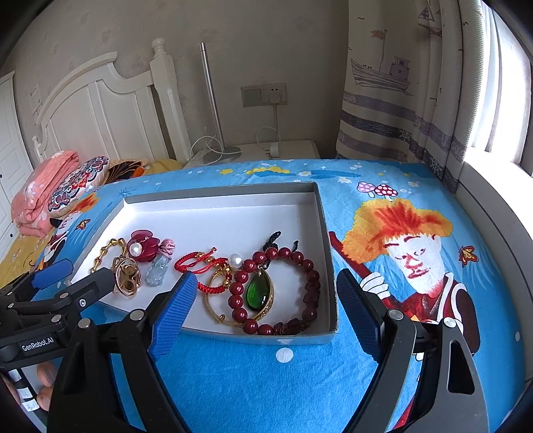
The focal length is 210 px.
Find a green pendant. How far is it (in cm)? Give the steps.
Location: (258, 292)
Edges: (247, 286), (269, 296)
Apparent size = √((269 - 247)² + (296 - 286)²) = 24 px
Physical size ≈ 2.0 cm
Depth = focal length × physical size / apparent size = 210 × 2.0 / 24 = 17.5 cm
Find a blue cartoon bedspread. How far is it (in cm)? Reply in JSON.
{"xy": [408, 241], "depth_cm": 19.2}
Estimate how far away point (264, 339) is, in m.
0.12
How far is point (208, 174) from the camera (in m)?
0.34
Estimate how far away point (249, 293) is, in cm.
16.1
